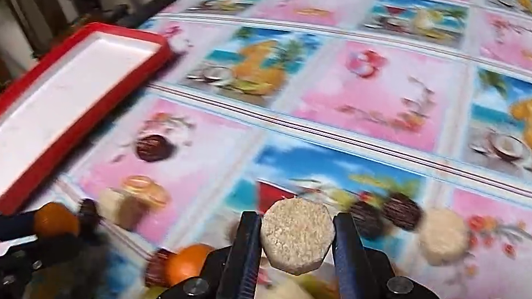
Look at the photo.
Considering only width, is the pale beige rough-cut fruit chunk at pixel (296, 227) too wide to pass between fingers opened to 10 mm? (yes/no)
yes
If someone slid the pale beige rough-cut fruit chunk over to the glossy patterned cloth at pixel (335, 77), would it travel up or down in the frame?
up
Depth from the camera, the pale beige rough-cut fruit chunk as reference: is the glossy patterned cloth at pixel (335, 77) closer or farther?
farther
